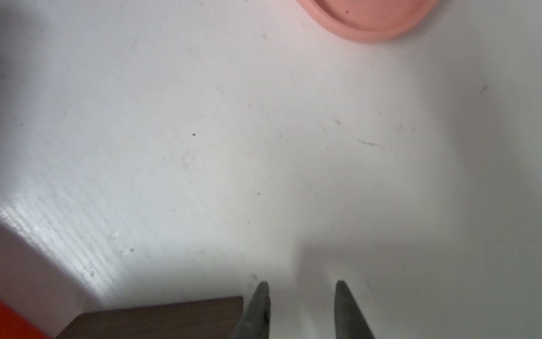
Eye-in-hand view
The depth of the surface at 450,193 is 12 cm.
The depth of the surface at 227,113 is 11 cm.
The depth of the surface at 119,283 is 11 cm.
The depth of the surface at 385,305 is 12 cm.
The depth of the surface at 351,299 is 9 cm.
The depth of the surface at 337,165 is 12 cm.
